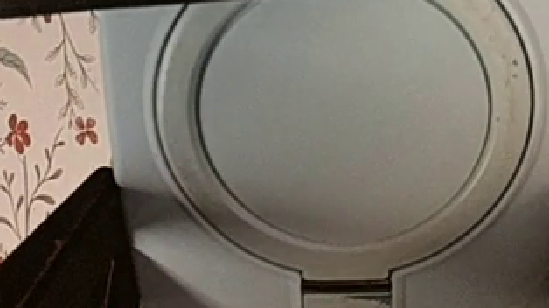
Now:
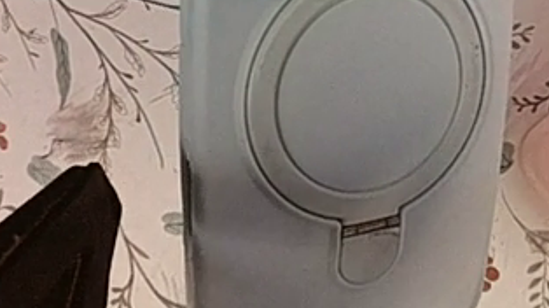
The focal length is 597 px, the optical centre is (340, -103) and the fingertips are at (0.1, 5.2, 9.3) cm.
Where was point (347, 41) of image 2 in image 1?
[294, 49]
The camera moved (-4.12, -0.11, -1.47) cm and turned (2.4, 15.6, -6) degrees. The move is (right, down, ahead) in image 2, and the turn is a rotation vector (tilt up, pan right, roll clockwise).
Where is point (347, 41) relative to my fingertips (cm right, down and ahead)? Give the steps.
Match in image 1: (294, 49)
Lens distortion: small
With the camera's turn undone = (294, 49) rotated by (-2.4, -15.6, 6) degrees = (102, 72)
Shift in x = 102 − 347 = -245 px
Pixels from centre = 102 − 340 = -238 px
Depth = (focal length × move right − pixels from centre × move ahead) / shift = (597 × (-4.12) − (-238) × (-1.47)) / (-245) = (-2459.64 − 349.86) / (-245) = -2809.5 / (-245) = 11.5 cm
Right of the camera = (x − centre x) × depth / focal length = (347 − 340) × 11.5 / 597 = 0.1 cm
Down from the camera = (y − centre y) × depth / focal length = (41 − (-103)) × 11.5 / 597 = 2.8 cm
From the fingertips = (right, down, depth) − fingertips = (0.1, 2.8, 11.5) − (0.1, 5.2, 9.3) = (0.0, -2.4, 2.2) cm
Between the fingers? no
